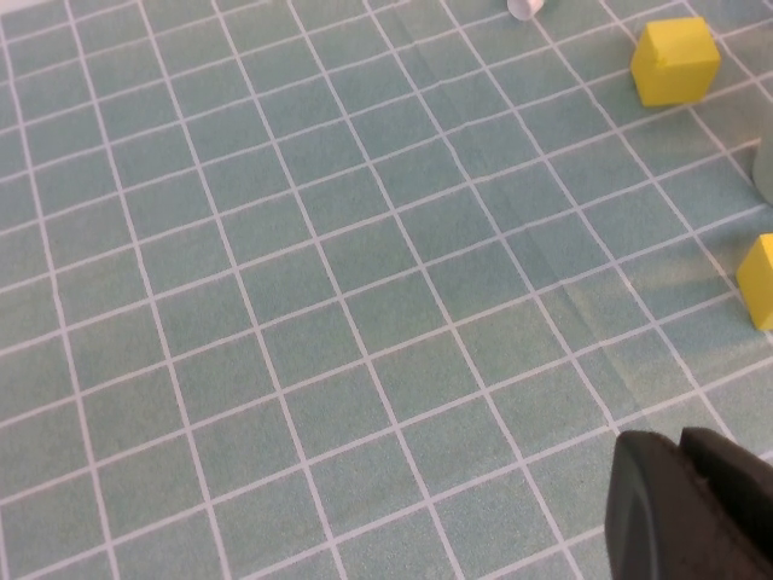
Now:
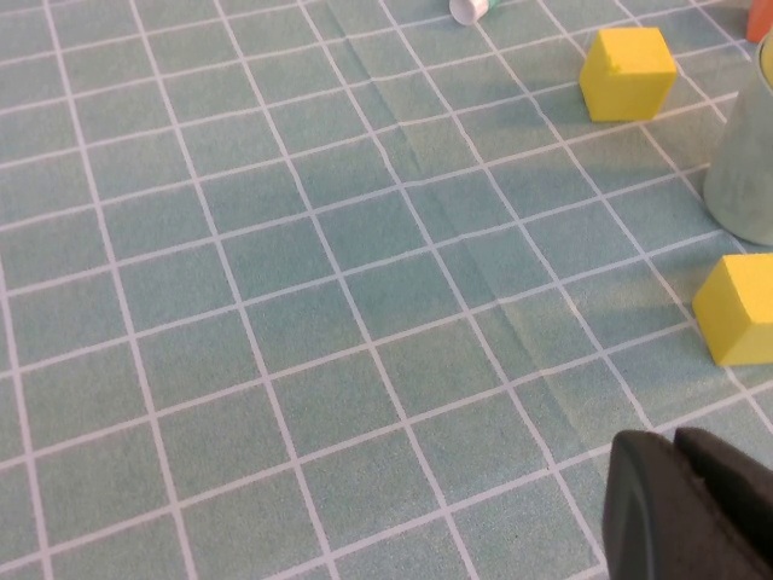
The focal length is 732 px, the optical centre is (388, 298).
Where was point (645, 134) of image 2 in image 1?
[693, 116]
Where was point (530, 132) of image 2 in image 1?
[586, 121]
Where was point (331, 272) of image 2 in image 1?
[414, 264]
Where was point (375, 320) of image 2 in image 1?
[454, 305]
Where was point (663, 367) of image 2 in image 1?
[709, 334]
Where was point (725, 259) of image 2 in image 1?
[761, 238]
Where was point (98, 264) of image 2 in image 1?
[223, 268]
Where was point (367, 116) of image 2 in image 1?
[437, 118]
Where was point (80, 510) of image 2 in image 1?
[232, 469]
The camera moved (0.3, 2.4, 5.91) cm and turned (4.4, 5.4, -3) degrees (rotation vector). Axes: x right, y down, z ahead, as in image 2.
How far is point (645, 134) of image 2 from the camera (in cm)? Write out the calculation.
Same point in image 1: (693, 116)
Lens distortion: small
With the camera's turn undone = (693, 116) rotated by (-4.4, -5.4, 3) degrees = (618, 193)
Shift in y = 193 − 134 = 59 px
Pixels from centre = 193 − 298 = -105 px
Depth = (focal length × move down − pixels from centre × move ahead) / shift = (732 × 2.4 − (-105) × 5.91) / 59 = (1756.8 − (-620.55)) / 59 = 2377.35 / 59 = 40.3 cm
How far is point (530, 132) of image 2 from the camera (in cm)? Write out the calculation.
Same point in image 1: (586, 121)
Lens distortion: small
With the camera's turn undone = (586, 121) rotated by (-4.4, -5.4, 3) degrees = (518, 191)
Shift in y = 191 − 132 = 59 px
Pixels from centre = 191 − 298 = -107 px
Depth = (focal length × move down − pixels from centre × move ahead) / shift = (732 × 2.4 − (-107) × 5.91) / 59 = (1756.8 − (-632.37)) / 59 = 2389.17 / 59 = 40.5 cm
